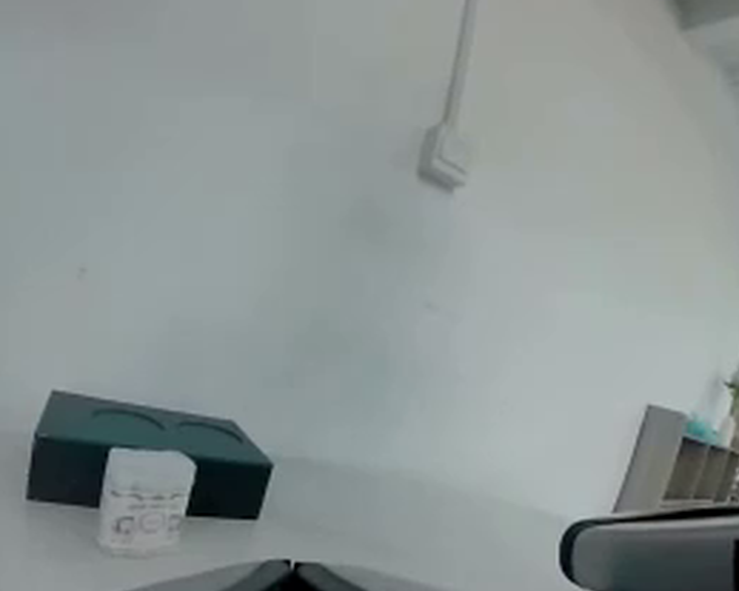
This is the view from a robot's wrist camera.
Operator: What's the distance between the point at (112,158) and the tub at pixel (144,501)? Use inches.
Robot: 18.2 in
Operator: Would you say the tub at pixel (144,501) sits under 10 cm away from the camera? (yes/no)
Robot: No
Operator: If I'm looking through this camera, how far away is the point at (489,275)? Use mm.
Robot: 868 mm
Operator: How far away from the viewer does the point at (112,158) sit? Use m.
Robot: 0.517 m
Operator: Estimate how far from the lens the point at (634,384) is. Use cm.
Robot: 120.8 cm
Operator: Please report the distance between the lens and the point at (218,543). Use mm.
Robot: 346 mm
